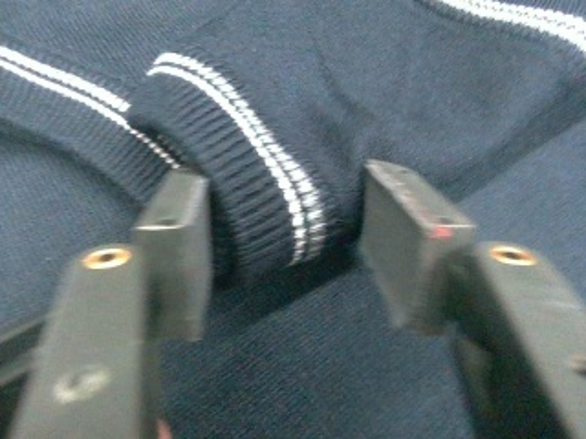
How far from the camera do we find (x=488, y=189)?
0.154m

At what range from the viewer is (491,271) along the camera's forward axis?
0.240 feet

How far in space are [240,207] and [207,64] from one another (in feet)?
0.133

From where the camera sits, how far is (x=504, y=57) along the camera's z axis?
0.510ft

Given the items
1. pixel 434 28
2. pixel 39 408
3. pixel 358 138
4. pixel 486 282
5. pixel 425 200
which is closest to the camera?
pixel 39 408

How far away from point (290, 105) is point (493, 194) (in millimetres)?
90

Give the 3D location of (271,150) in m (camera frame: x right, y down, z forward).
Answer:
(-0.006, -0.018, 0.104)

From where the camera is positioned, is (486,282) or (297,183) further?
(297,183)

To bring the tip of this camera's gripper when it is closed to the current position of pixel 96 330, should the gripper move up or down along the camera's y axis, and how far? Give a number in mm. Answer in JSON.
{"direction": "down", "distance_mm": 21}

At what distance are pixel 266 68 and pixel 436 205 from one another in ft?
0.197

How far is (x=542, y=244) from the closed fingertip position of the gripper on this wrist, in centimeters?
10.0

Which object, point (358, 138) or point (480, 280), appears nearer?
point (480, 280)

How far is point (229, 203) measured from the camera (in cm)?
9.9

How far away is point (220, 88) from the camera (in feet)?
0.342

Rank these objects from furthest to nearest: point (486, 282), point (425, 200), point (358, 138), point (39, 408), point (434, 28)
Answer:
point (434, 28)
point (358, 138)
point (425, 200)
point (486, 282)
point (39, 408)

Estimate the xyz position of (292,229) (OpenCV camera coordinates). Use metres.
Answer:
(0.000, 0.003, 0.104)

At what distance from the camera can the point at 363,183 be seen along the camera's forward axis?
11.3 centimetres

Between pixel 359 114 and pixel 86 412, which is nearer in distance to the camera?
pixel 86 412

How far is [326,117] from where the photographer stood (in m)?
0.117

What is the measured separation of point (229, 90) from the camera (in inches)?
4.12

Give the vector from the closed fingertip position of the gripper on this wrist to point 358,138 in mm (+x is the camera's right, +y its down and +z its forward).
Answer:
(21, -20, 13)

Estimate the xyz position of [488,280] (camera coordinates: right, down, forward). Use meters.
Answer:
(0.034, 0.011, 0.072)

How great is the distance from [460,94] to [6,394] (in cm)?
15.6

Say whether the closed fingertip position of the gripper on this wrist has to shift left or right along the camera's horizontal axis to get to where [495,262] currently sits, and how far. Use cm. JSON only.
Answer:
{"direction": "right", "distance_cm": 3.9}

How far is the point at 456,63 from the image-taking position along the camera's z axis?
0.153 metres

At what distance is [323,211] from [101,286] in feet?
0.192

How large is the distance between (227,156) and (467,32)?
118 millimetres
